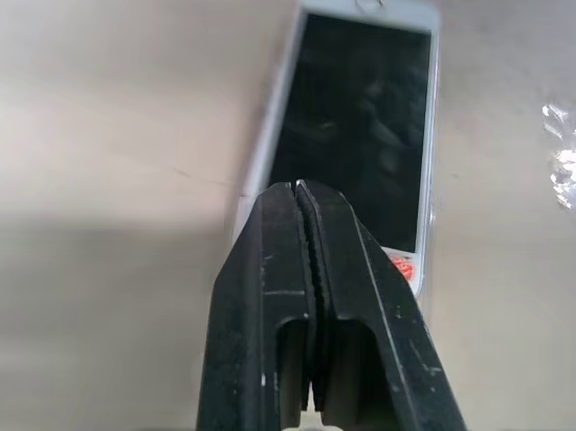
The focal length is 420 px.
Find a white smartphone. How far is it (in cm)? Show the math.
Pixel: (349, 122)
Endpoints: (269, 102), (431, 151)
Apparent size = √((431 − 269)² + (151 − 102)²) = 169 px
Real size ≈ 6.3 cm
Distance from the camera = focal length × real size ÷ apparent size = 420 × 6.3 ÷ 169 = 15.7 cm
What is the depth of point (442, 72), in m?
0.171
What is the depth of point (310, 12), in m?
0.186
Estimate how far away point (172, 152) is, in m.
0.149
